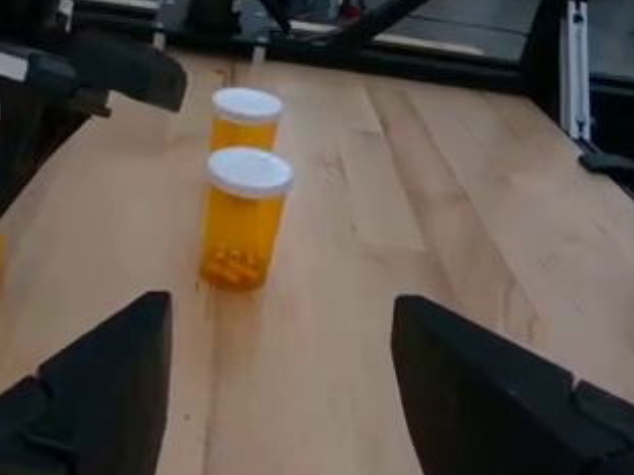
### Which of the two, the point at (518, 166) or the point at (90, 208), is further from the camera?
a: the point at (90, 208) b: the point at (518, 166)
b

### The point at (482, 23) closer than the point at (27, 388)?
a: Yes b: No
b

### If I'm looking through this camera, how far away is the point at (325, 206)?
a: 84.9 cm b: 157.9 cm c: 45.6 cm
c

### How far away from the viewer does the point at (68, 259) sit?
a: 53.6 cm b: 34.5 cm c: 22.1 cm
b

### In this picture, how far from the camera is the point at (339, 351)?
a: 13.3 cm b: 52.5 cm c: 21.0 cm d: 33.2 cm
d

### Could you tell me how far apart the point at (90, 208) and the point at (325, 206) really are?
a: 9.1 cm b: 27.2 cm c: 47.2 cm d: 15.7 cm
d

